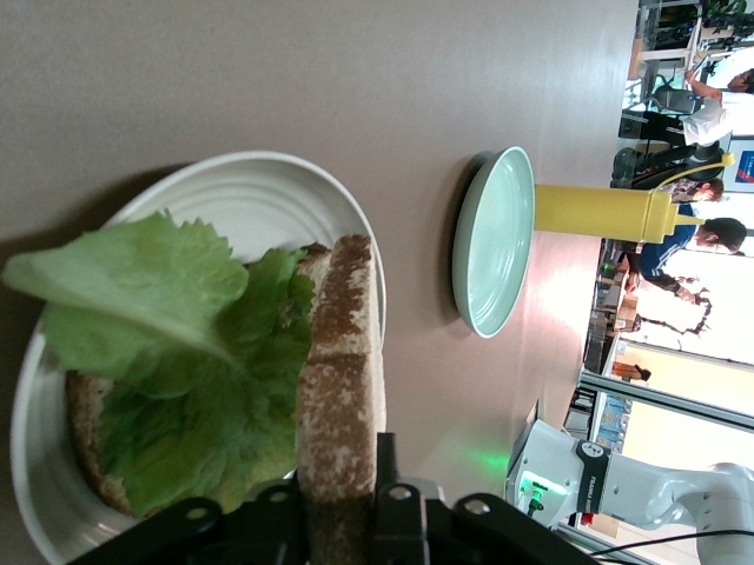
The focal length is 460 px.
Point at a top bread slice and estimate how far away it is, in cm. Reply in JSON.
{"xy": [341, 387], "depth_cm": 11.9}
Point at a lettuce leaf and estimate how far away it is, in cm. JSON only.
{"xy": [152, 318], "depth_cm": 14.2}
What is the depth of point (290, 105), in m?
0.229
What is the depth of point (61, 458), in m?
0.154
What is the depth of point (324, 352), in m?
0.129
